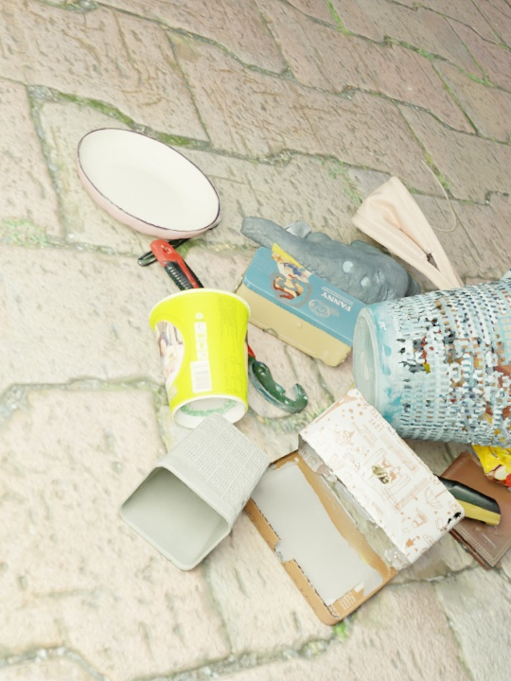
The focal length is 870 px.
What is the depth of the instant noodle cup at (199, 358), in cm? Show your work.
Opposite edges: (194, 289), (194, 428)
Real size across the view ≈ 14.9 cm
Size in the image = 428 − 289 = 139 px
Distance = focal length × real size / size in the image = 870 × 14.9 / 139 = 93.3 cm
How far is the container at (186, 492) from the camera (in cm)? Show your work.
Opposite edges: (246, 436), (152, 545)
Real size across the view ≈ 13.8 cm
Size in the image = √((246 − 152)² + (545 − 436)²) = 144 px
Distance = focal length × real size / size in the image = 870 × 13.8 / 144 = 83.4 cm
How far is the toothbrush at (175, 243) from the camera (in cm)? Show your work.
Opposite edges: (138, 263), (218, 221)
Real size across the view ≈ 11.5 cm
Size in the image = √((218 − 138)² + (263 − 221)²) = 90 px
Distance = focal length × real size / size in the image = 870 × 11.5 / 90 = 111.2 cm
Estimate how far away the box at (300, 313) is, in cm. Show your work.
Opposite edges: (242, 277), (353, 338)
Real size across the view ≈ 16.2 cm
Size in the image = √((353 − 242)² + (338 − 277)²) = 127 px
Distance = focal length × real size / size in the image = 870 × 16.2 / 127 = 111.0 cm
